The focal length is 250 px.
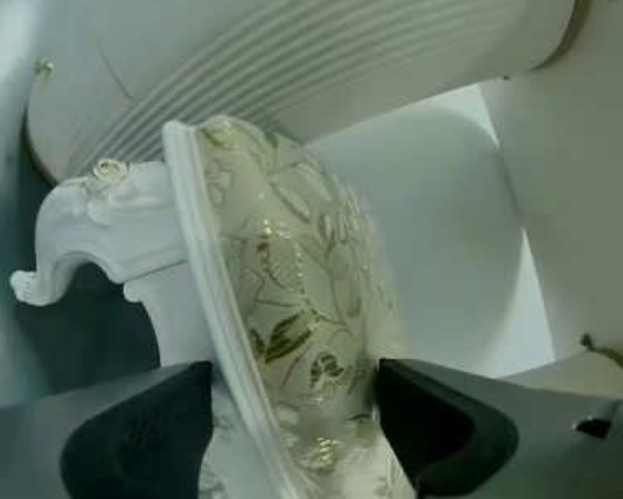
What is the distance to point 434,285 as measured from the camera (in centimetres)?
54.6

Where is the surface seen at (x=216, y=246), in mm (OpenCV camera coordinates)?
(-27, -1, 69)

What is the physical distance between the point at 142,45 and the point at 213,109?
9.7 centimetres

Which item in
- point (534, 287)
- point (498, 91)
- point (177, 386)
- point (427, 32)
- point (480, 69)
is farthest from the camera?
point (534, 287)

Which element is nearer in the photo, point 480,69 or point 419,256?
point 480,69

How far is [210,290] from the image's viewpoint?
6.7cm

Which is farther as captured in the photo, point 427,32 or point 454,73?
point 454,73

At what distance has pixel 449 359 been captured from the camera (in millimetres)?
547

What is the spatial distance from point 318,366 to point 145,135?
0.317 m

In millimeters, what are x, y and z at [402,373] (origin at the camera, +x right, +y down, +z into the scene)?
(30, 40, 74)

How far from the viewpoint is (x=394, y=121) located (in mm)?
537

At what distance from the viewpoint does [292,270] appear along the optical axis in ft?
0.250

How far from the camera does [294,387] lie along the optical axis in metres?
0.073

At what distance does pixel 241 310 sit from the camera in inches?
2.78

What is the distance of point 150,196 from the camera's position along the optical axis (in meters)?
0.074

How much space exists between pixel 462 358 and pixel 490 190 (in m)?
0.405

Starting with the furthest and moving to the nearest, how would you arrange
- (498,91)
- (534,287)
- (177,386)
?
(534,287) > (498,91) > (177,386)

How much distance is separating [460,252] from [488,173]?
19.2cm

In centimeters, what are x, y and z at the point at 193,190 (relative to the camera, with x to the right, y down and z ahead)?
(-3.5, -1.8, 6.8)

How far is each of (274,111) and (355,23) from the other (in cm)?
12.6

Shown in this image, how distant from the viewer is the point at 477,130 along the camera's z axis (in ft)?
1.566

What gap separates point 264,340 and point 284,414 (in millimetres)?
26

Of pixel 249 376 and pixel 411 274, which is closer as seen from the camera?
pixel 249 376
